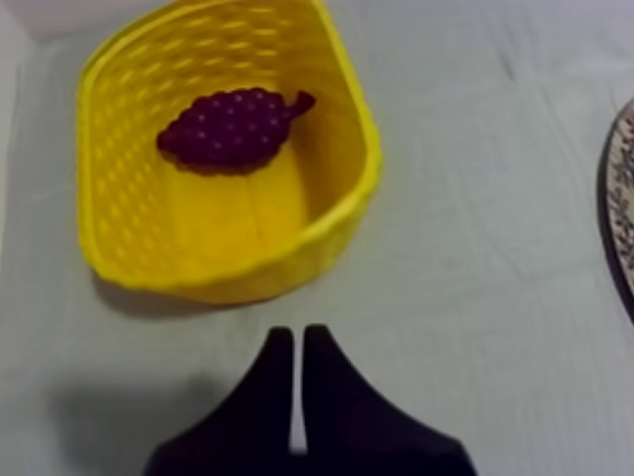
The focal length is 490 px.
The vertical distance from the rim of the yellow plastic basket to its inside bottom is 0.12 m.
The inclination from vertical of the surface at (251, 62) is 9 degrees.
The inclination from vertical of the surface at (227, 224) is 90 degrees.
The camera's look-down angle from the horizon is 67 degrees.
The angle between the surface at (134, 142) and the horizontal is 77 degrees.
